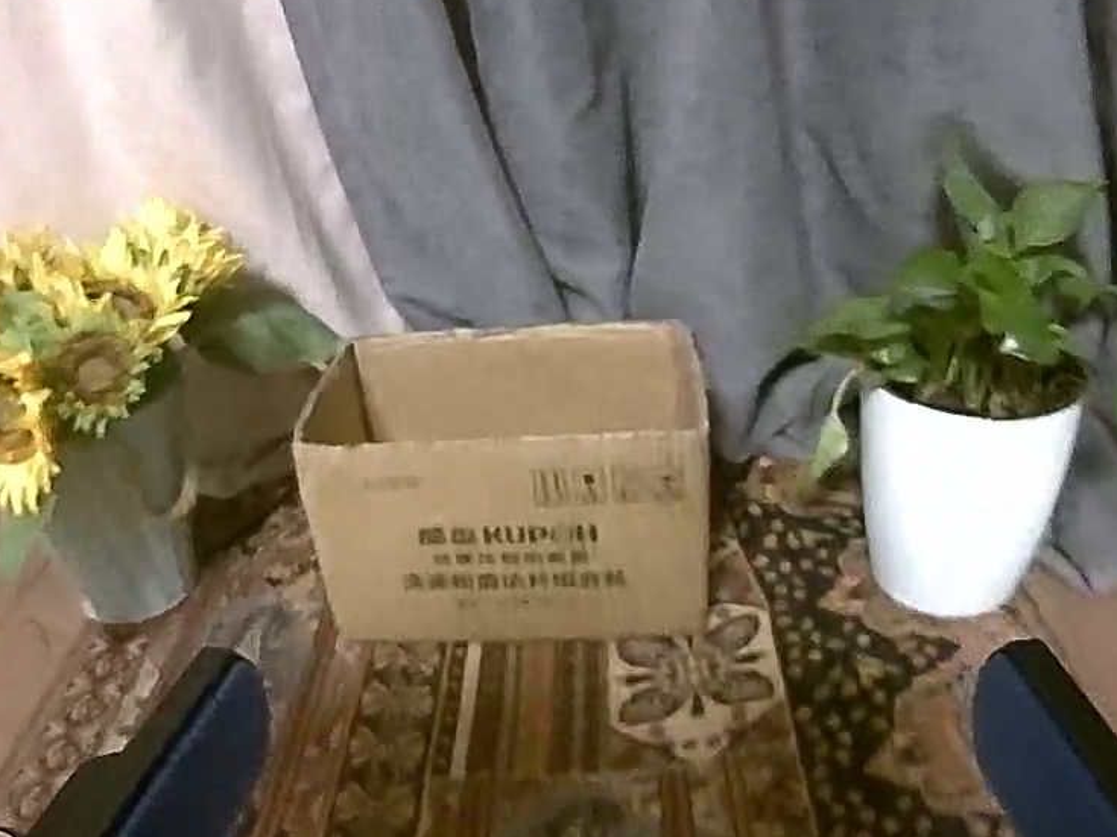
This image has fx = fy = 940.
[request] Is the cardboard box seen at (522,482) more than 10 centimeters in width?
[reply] Yes.
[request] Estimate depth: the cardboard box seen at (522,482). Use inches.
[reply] Approximately 19.7 inches.
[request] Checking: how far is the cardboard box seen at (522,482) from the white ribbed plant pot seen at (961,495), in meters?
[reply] They're about 0.248 meters apart.
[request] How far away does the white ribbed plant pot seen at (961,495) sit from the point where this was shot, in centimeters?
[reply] 50.6 centimeters.
